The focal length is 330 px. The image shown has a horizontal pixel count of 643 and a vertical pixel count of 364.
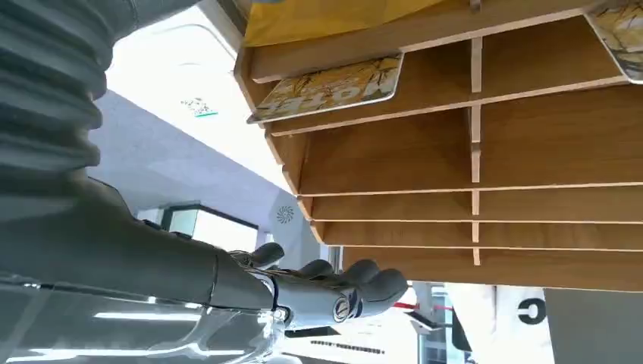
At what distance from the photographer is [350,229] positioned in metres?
0.23

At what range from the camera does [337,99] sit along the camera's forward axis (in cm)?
10.9

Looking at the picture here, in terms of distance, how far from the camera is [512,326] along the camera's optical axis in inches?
33.85

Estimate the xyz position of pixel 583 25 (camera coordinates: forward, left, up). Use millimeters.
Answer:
(129, -104, 63)

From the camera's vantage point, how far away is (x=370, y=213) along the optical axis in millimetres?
206

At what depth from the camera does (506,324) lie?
86.6 centimetres

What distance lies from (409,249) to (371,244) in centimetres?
3.5

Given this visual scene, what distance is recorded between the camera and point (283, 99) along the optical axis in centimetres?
12.5

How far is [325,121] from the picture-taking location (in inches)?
6.16

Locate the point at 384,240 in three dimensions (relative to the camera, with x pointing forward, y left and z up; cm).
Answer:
(22.1, -4.2, -3.7)

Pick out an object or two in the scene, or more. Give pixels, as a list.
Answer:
- yellow card (330,88)
- box (530,144)

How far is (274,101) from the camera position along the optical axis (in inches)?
4.98
